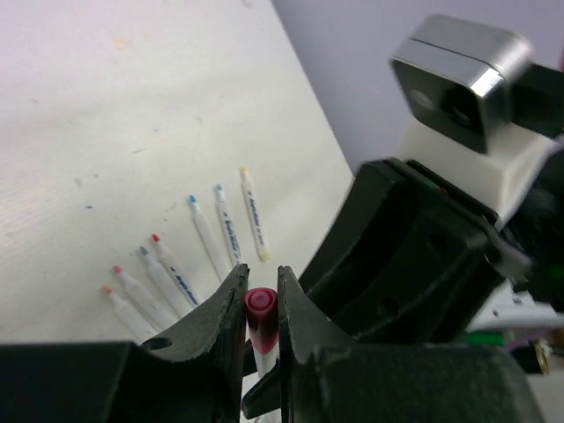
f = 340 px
Give me the range from the camera to point x=494, y=81.
A. 4 inches
B. 3 inches
A

Tell me how far into the scene point x=92, y=237 sits, measured from the camera.
A. 55 inches
B. 31 inches
C. 10 inches
D. 18 inches
C

What is the depth value of point x=291, y=140?
A. 13 inches
B. 5 inches
C. 20 inches
D. 8 inches
C

